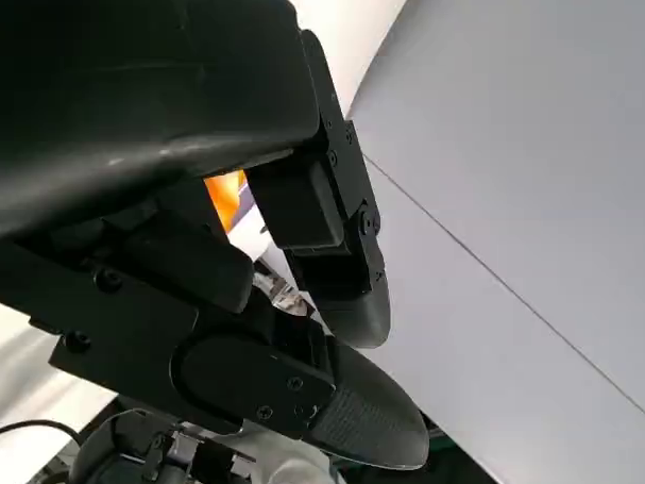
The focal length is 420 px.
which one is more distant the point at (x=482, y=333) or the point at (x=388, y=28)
the point at (x=482, y=333)

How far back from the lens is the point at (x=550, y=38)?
41.2cm

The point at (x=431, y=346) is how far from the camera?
70.2cm

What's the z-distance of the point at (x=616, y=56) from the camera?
39.2cm

